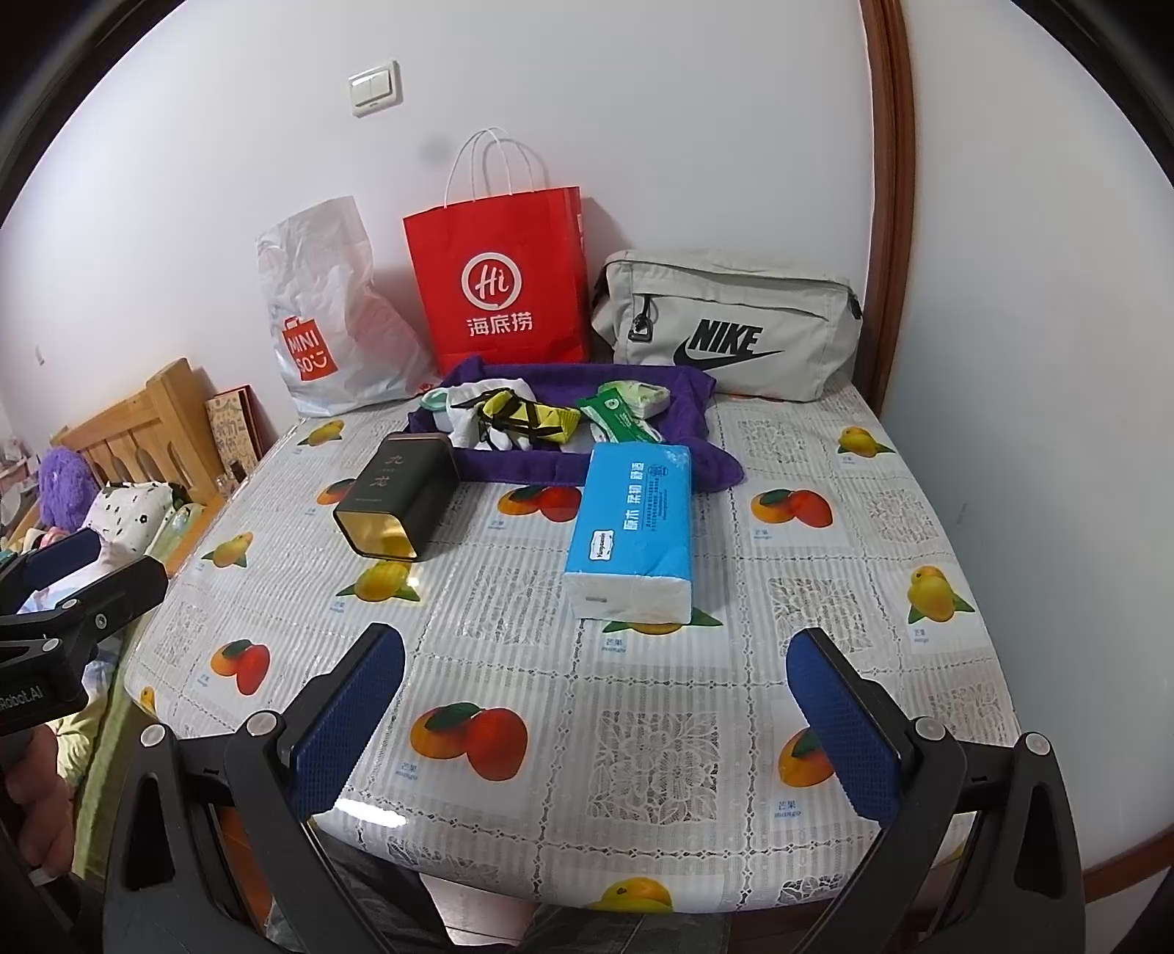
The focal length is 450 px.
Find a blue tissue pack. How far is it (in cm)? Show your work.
Position in the image: (629, 561)
Edges: (573, 532), (690, 532)
Apparent span = 690 − 573 = 117 px
Real span ≈ 8.4 cm
Depth = focal length × real span / apparent span = 450 × 8.4 / 117 = 32.3 cm
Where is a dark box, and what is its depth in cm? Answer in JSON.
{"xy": [389, 514], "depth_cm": 35.2}
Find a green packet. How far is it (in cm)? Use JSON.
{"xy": [605, 409], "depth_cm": 51.3}
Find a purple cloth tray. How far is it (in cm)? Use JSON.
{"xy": [560, 385], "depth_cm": 60.2}
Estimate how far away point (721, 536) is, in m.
0.388
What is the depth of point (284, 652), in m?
0.313
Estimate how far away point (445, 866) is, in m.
0.194
